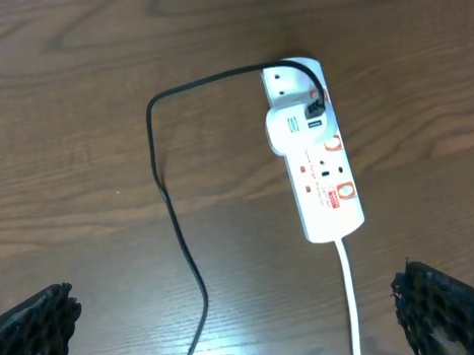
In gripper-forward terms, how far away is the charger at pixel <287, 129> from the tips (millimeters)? 252
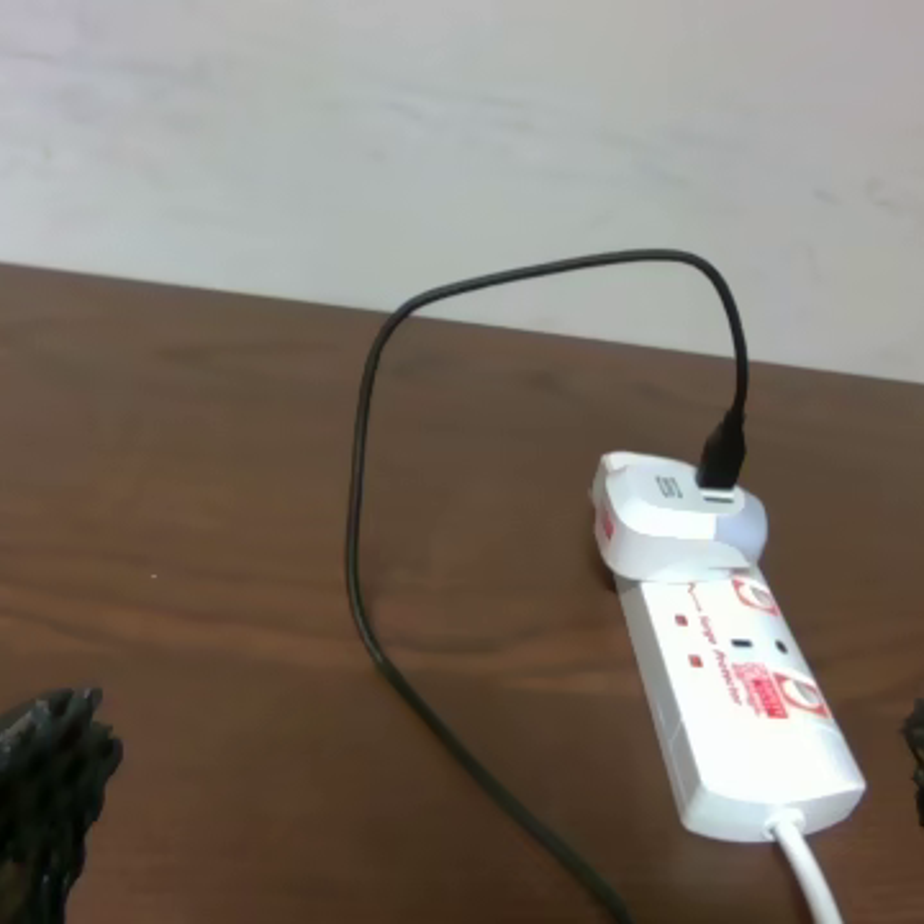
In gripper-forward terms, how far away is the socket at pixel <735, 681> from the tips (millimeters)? 168
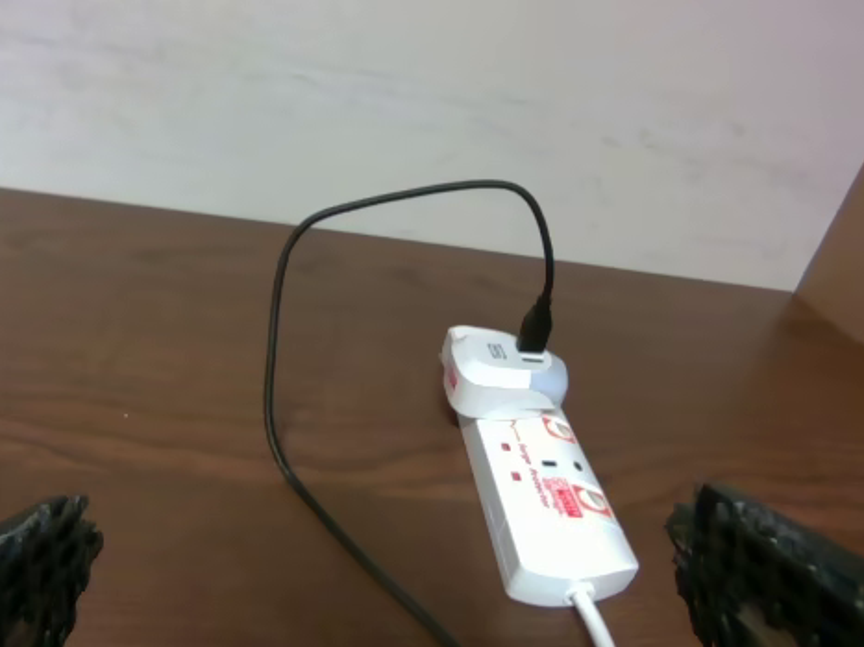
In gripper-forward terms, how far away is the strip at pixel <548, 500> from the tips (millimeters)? 163
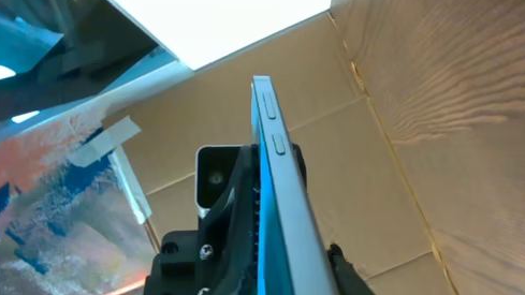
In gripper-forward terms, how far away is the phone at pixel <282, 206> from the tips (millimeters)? 7
